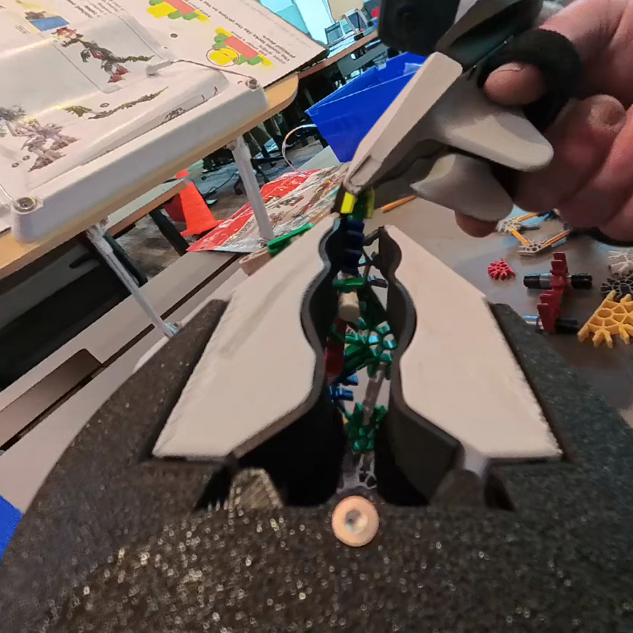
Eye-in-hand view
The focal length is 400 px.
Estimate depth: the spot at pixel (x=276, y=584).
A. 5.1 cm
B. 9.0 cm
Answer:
A. 5.1 cm
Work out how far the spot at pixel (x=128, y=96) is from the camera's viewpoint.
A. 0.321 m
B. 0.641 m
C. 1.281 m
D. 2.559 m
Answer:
A. 0.321 m
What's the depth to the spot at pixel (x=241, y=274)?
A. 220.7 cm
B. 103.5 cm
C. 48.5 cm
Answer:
C. 48.5 cm
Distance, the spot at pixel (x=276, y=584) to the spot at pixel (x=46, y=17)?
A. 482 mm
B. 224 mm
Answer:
A. 482 mm
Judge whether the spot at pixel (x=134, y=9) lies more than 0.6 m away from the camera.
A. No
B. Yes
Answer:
A. No
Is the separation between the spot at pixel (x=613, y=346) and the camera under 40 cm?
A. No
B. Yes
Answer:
B. Yes
